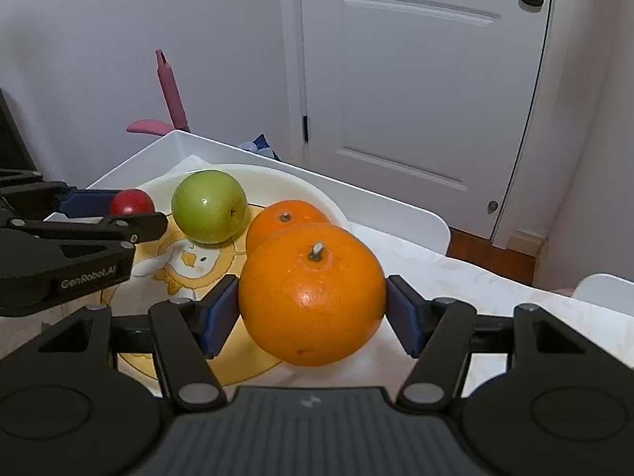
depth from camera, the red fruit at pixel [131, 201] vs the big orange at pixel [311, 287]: farther
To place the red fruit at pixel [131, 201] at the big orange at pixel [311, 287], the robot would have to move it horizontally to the right in the image.
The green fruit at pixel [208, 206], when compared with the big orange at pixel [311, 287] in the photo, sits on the left.
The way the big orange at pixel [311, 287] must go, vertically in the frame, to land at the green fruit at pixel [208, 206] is up.
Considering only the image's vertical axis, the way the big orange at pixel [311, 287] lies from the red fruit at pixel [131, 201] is down.
